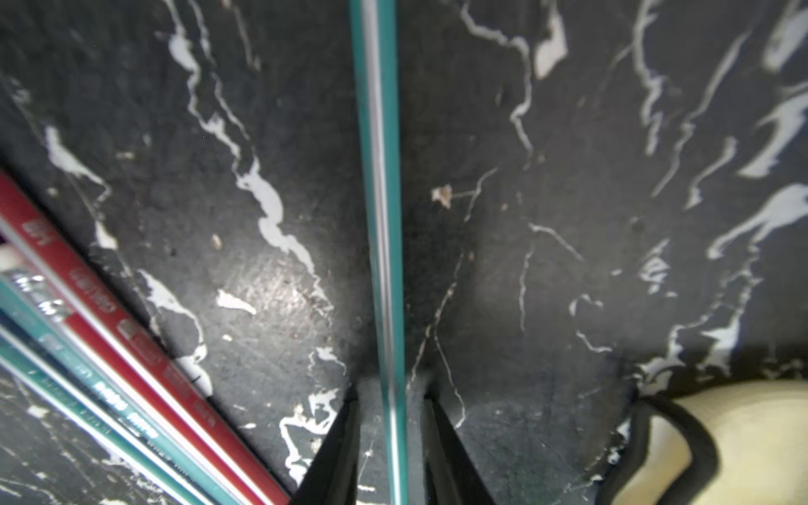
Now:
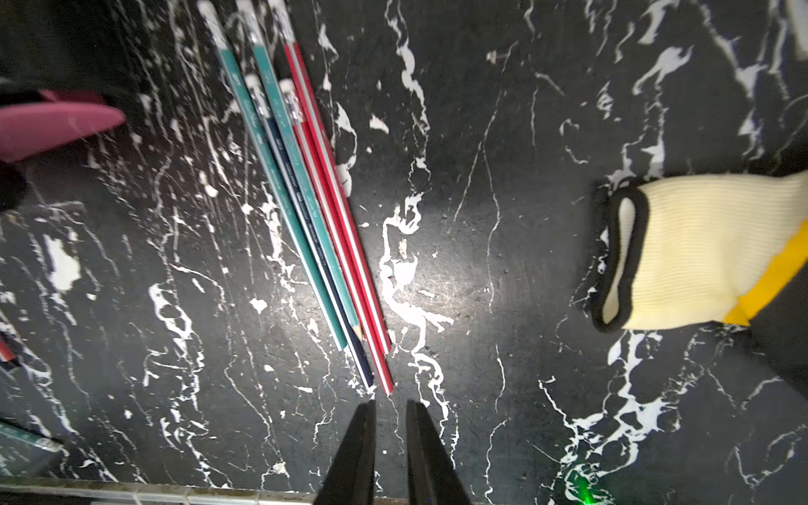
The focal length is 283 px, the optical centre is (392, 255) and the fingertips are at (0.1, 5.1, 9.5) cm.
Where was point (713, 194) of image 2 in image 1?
out of view
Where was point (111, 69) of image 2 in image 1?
out of view
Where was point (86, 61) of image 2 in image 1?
out of view
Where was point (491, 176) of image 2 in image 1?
[449, 368]
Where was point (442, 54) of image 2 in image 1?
[339, 191]
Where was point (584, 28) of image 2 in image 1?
[636, 146]
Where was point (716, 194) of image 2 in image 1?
out of view
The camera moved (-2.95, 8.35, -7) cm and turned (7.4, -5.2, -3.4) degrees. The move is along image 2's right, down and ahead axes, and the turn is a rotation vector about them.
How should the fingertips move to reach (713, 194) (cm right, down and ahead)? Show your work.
In image 1: out of view, so can't triangulate
Estimated depth ≈ 12.9 cm
Right of the camera ≈ 14.7 cm
Down from the camera ≈ -2.6 cm
From the fingertips = (right, down, depth) − fingertips = (14.7, -2.6, 12.9) − (0.1, 5.1, 9.5) = (14.6, -7.7, 3.4) cm
Between the fingers? no
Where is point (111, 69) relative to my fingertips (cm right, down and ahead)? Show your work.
In image 1: out of view, so can't triangulate
Estimated depth ≈ 13.5 cm
Right of the camera ≈ -13.4 cm
Down from the camera ≈ -8.4 cm
From the fingertips = (right, down, depth) − fingertips = (-13.4, -8.4, 13.5) − (0.1, 5.1, 9.5) = (-13.5, -13.5, 4.0) cm
Between the fingers? no
